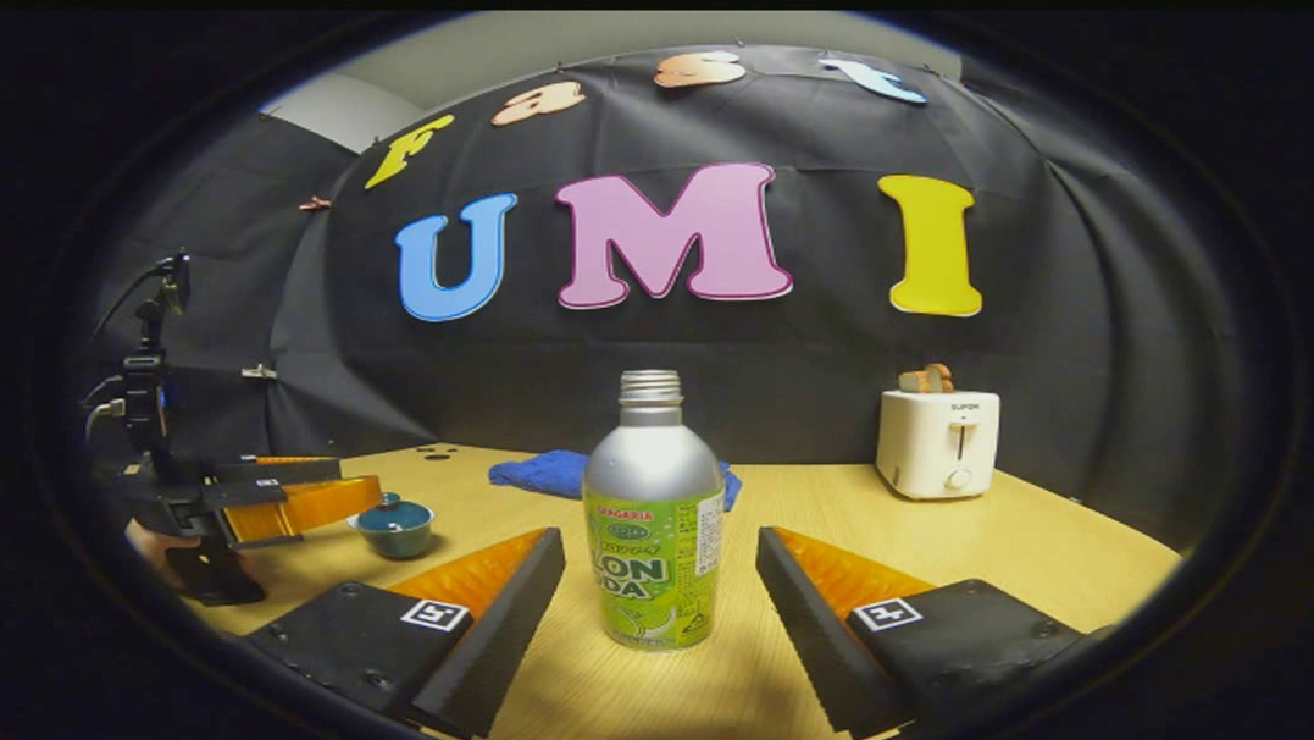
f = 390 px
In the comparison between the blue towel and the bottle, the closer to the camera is the bottle.
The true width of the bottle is 2.5 inches.
